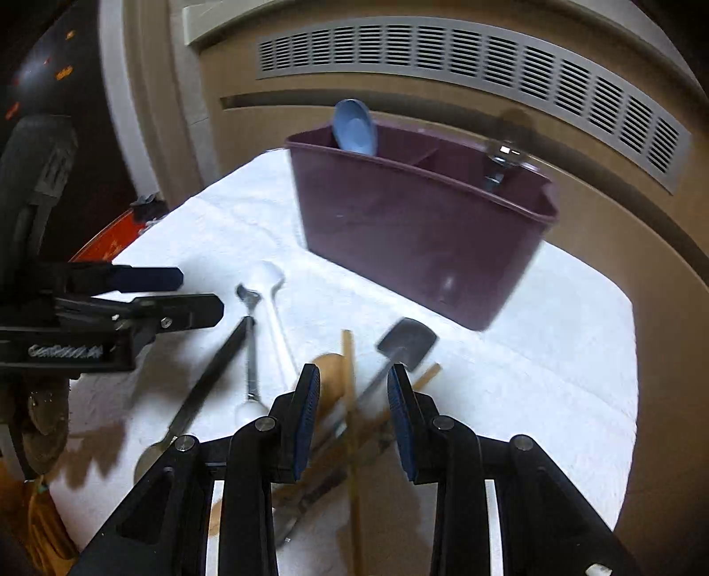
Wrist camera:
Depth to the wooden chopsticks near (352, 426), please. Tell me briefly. Relative to the camera, the wooden chopsticks near (352, 426) sits at a depth of 148 mm.
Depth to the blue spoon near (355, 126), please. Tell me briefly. Relative to the camera, the blue spoon near (355, 126) sits at a depth of 195 mm.
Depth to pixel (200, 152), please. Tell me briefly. Relative to the camera, pixel (200, 152) sits at a depth of 479 mm.
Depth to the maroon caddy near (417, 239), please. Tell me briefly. Relative to the camera, the maroon caddy near (417, 239) sits at a depth of 160 mm.
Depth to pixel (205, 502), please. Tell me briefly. Relative to the camera, pixel (205, 502) sits at a depth of 55 mm.
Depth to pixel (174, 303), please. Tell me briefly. Relative to the camera, pixel (174, 303) sits at a depth of 115 mm.
